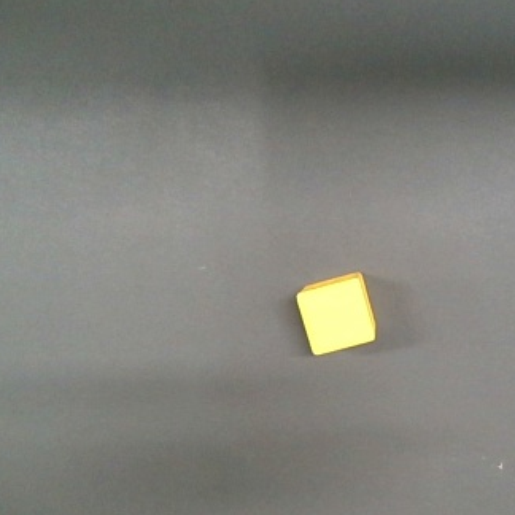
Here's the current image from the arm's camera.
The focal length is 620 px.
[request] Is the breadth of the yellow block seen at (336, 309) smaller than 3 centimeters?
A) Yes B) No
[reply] B) No
